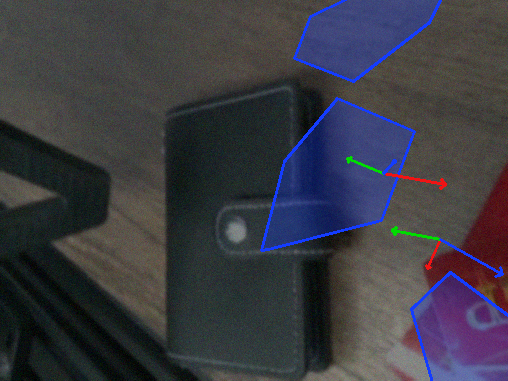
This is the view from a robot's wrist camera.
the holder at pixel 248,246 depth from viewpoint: 0.187 meters
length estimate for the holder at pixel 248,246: 0.104 meters
